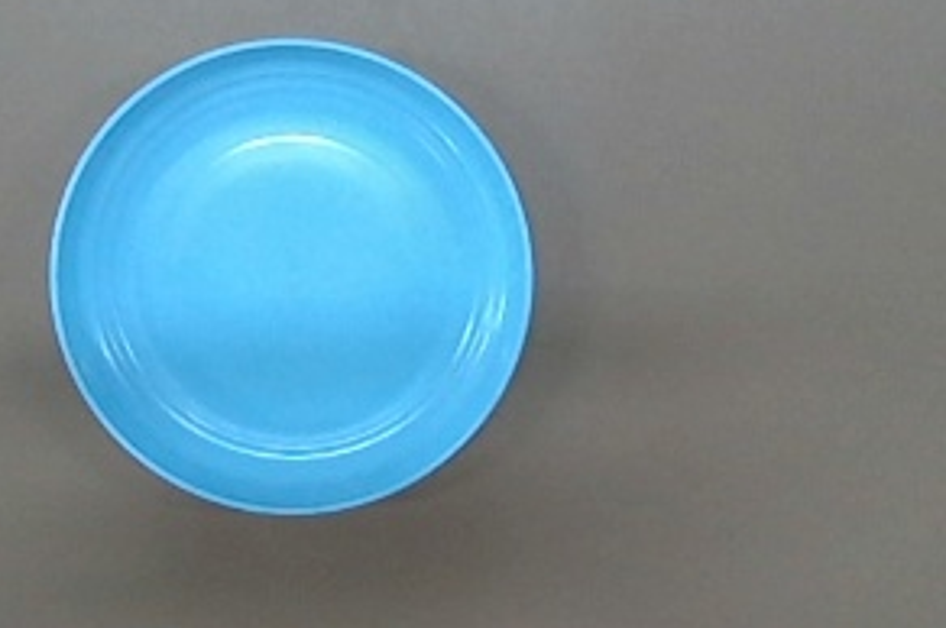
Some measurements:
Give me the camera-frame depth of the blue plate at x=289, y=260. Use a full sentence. Along the camera's viewing axis, the blue plate at x=289, y=260 is 531 mm out.
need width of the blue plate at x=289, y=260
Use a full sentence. In reality, the blue plate at x=289, y=260 is 197 mm wide.
